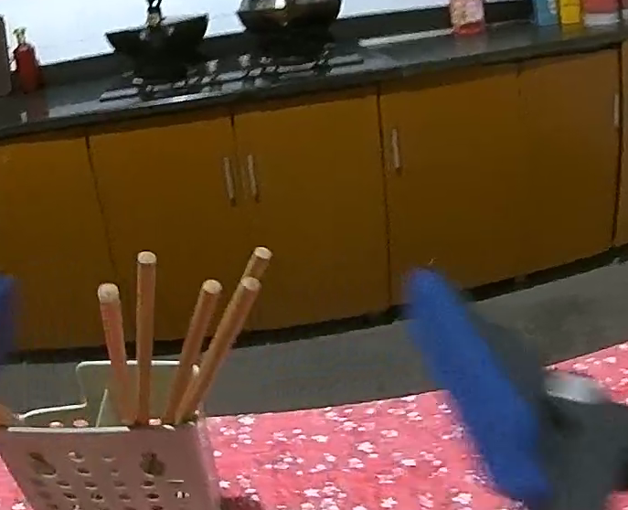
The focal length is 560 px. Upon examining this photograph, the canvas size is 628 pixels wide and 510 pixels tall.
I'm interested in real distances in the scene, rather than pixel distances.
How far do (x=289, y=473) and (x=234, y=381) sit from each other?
1108 millimetres

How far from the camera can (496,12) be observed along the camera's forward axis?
186.9cm

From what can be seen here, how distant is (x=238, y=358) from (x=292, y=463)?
46.88 inches

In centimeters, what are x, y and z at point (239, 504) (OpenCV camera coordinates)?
(-4.9, 19.7, 40.6)

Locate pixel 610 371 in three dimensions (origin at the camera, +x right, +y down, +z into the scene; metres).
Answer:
(0.290, 0.126, 0.488)

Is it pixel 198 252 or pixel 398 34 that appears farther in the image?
pixel 398 34

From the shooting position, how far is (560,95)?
1467 millimetres

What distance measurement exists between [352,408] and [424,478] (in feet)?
0.35

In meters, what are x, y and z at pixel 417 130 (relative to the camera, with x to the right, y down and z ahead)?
(0.277, -0.318, 1.441)

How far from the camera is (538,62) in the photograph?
4.653ft

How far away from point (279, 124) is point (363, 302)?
1.910 feet

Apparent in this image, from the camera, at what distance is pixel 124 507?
32.8 cm

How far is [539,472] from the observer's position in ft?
0.26

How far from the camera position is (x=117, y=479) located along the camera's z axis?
0.31m

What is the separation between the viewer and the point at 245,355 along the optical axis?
161.7 centimetres

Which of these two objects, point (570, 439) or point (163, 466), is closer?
point (570, 439)

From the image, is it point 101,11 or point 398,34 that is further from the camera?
point 398,34

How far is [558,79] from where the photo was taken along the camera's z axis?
144.7 cm

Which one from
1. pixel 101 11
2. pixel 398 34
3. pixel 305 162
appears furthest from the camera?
pixel 398 34

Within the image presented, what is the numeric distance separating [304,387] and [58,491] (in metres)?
1.17

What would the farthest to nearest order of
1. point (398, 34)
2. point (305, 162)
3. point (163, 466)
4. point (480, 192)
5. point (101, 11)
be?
point (398, 34), point (101, 11), point (480, 192), point (305, 162), point (163, 466)

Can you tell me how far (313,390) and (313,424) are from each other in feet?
3.26

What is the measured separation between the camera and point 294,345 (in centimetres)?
164.3
